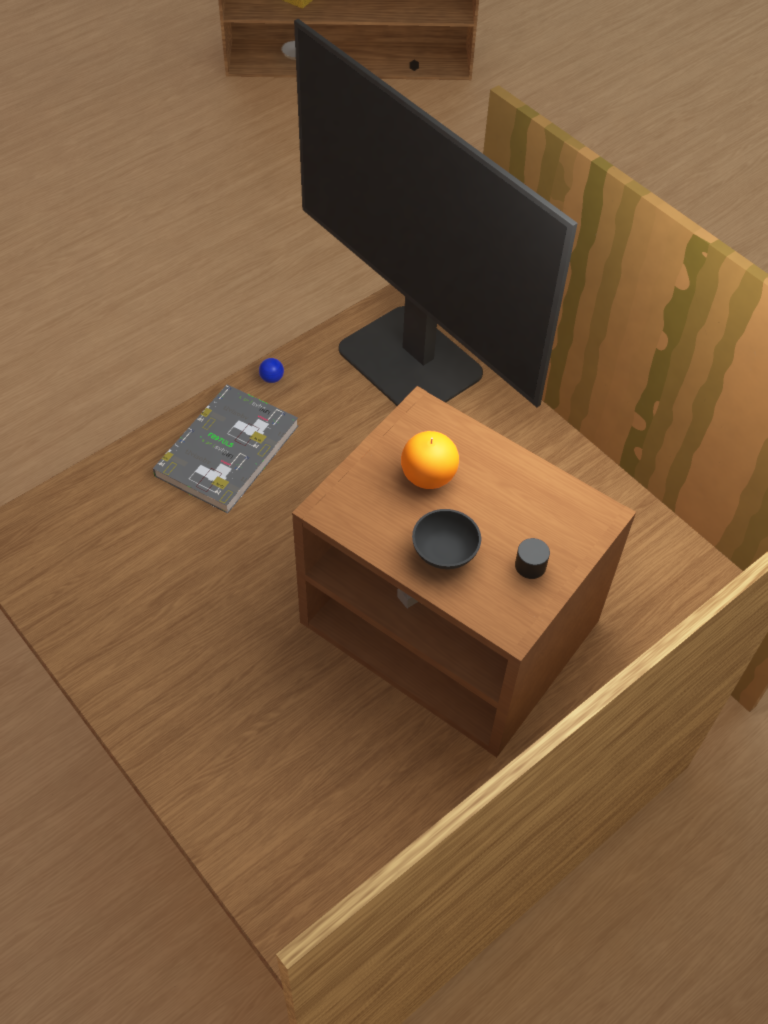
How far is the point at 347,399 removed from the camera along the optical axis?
198.5cm

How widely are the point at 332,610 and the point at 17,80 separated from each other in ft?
8.284

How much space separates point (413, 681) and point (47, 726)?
3.218ft

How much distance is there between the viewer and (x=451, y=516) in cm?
147.8

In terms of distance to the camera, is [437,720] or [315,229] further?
[315,229]

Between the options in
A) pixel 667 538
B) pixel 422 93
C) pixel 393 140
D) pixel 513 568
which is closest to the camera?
pixel 513 568

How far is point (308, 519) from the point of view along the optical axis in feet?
4.911

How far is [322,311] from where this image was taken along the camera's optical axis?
299.3 cm

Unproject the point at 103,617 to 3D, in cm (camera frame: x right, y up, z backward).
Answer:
(-41.5, -15.6, -173.0)

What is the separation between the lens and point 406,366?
201.9 centimetres

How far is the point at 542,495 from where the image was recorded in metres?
1.527

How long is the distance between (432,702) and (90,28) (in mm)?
2894

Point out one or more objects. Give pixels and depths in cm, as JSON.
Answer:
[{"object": "book", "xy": [226, 448], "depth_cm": 189.1}, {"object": "bowl", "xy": [446, 538], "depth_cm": 148.0}]

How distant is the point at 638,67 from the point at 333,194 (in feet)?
6.884

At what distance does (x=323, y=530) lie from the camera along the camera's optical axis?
1.488 meters

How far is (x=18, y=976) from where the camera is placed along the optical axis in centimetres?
204.3

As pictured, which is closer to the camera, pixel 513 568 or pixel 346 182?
pixel 513 568

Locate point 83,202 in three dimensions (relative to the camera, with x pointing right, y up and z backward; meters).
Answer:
(-0.826, 0.851, -3.213)
